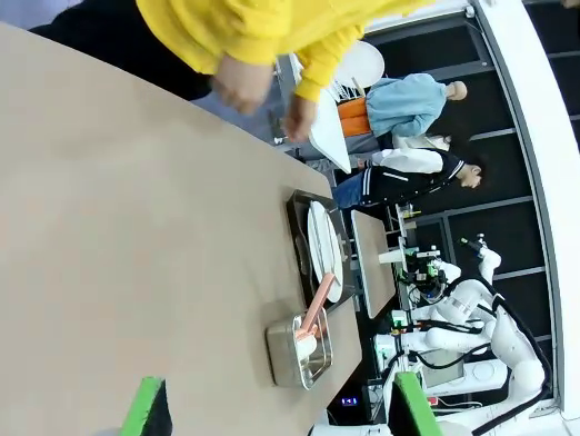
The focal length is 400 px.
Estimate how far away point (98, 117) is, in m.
0.382
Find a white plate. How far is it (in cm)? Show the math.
Location: (328, 238)
Endpoints: (312, 201), (337, 301)
Size in the image = √((337 - 312)² + (301 - 201)²) = 103 px
Real size ≈ 25.6 cm
Depth = focal length · real size / size in the image = 400 · 25.6 / 103 = 99.4 cm
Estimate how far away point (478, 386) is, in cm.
378.5
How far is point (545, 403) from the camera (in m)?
3.867
